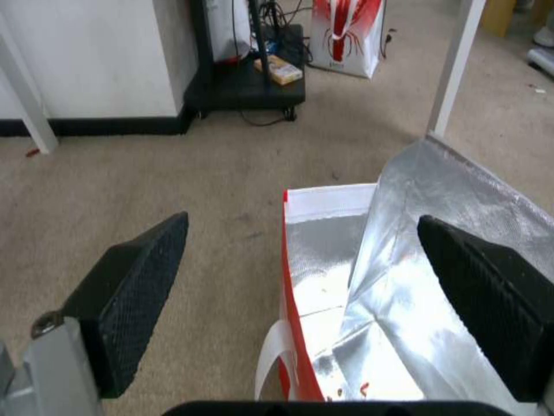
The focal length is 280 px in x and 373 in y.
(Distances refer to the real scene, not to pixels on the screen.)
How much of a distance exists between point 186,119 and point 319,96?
496 millimetres

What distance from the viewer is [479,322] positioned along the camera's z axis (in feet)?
0.283

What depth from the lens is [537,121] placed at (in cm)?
89.0

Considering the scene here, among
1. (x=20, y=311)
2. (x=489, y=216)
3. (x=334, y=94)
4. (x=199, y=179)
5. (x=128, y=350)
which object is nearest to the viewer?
(x=128, y=350)

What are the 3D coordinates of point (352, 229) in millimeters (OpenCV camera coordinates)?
(71, 14, 266)

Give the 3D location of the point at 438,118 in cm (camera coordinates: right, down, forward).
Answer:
(43.6, -18.7, 75.2)

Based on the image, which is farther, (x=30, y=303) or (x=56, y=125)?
(x=56, y=125)

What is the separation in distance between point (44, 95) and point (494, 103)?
1515 mm

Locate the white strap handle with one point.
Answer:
(270,352)

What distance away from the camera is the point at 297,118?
96.5cm

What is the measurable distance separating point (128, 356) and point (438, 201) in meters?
0.302

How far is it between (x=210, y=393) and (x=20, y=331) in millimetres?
375

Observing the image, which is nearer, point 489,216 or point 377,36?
point 489,216

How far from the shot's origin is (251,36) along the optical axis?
1.003 m

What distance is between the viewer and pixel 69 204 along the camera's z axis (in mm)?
726

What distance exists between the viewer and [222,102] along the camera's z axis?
3.039 feet

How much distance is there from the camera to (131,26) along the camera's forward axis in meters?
0.766

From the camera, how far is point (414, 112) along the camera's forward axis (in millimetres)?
975
